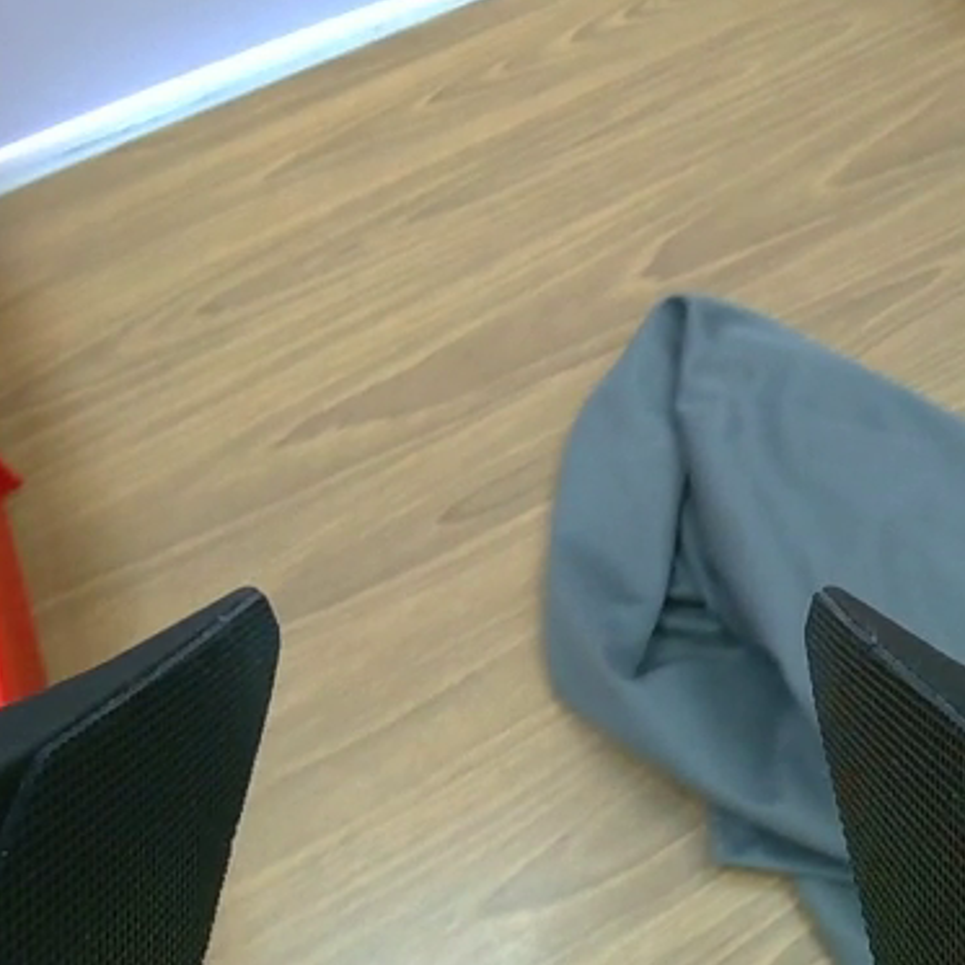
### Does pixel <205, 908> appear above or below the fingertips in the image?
below

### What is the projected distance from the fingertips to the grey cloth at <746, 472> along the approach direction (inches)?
6.7 in

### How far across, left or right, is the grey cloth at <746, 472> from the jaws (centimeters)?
7.0 cm to the right

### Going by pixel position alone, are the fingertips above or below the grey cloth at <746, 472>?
below

